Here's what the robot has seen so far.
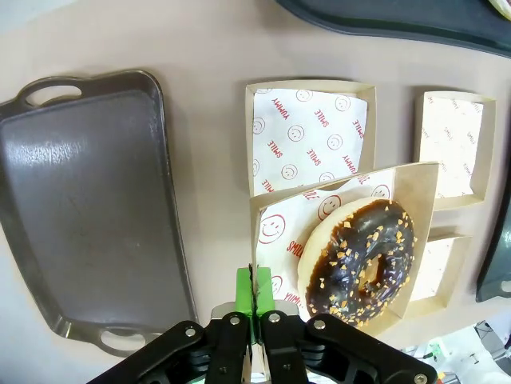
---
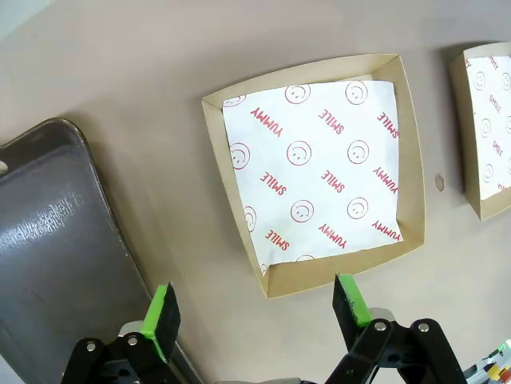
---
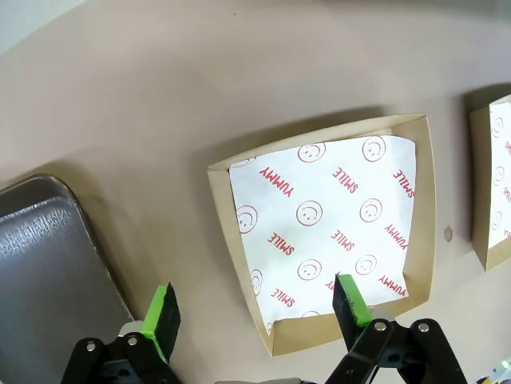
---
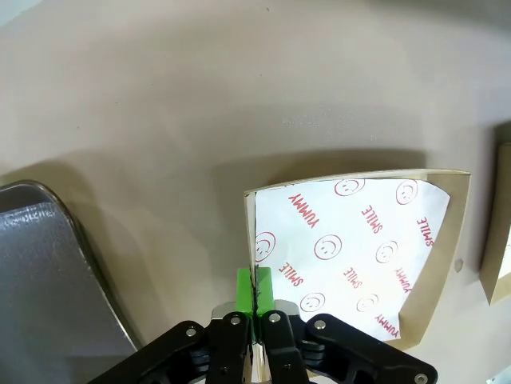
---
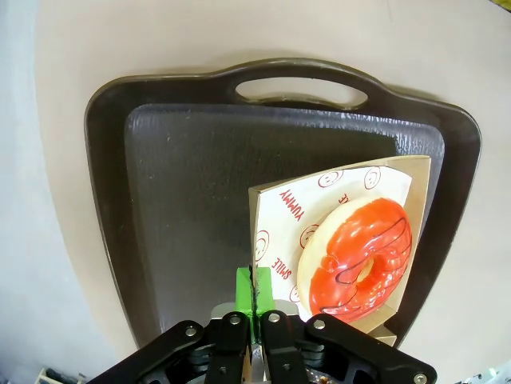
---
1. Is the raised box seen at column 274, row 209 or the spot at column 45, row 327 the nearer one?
The raised box seen at column 274, row 209 sits closer.
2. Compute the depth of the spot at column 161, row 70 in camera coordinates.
18.0 cm.
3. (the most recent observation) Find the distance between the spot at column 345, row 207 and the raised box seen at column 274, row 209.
Approximately 4.1 cm.
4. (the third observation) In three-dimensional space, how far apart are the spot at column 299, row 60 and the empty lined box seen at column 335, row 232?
Roughly 11.5 cm.
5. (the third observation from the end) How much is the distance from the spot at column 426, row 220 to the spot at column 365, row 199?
Approximately 4.7 cm.
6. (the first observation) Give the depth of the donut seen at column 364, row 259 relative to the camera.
Around 14.8 cm.
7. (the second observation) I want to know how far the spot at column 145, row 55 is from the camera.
About 17.7 cm from the camera.
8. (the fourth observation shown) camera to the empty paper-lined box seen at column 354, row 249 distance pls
It's roughly 16.0 cm from the lens.
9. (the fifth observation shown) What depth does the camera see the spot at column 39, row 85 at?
The depth is 17.9 cm.
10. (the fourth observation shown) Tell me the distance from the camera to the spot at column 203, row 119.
Somewhere near 14.3 cm.
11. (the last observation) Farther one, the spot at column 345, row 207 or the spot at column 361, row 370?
Looks like the spot at column 345, row 207.
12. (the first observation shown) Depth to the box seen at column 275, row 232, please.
14.0 cm or so.
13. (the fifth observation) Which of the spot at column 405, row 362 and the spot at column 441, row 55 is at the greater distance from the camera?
The spot at column 441, row 55, I'd say.
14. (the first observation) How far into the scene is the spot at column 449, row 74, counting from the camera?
I'd say 27.9 cm.
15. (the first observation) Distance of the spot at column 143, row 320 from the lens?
39.3 cm from the camera.
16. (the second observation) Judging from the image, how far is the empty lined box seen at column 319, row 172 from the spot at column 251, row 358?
It comes to 19.1 cm.
